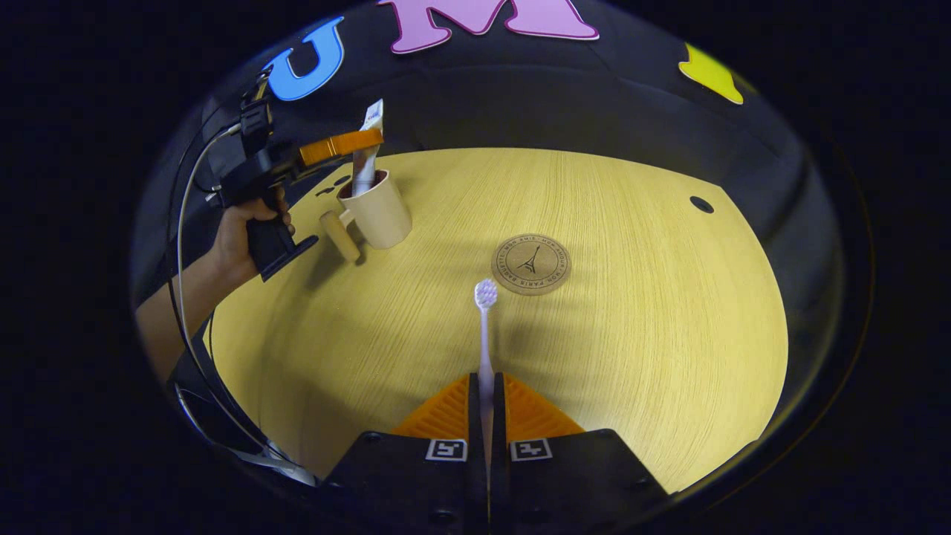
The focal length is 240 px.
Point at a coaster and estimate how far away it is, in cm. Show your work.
Location: (530, 261)
Opposite edges: (492, 264), (570, 264)
Apparent span = 570 - 492 = 78 px
Actual span ~ 8.8 cm
Depth = focal length * actual span / apparent span = 240 * 8.8 / 78 = 27.1 cm
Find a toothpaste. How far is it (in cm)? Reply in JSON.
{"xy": [365, 157], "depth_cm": 22.4}
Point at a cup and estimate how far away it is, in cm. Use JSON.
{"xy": [374, 209], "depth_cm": 25.6}
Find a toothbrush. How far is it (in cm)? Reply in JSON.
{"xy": [487, 292], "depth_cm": 18.4}
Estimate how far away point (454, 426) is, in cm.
8.0
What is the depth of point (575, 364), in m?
0.185
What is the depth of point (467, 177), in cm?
40.2
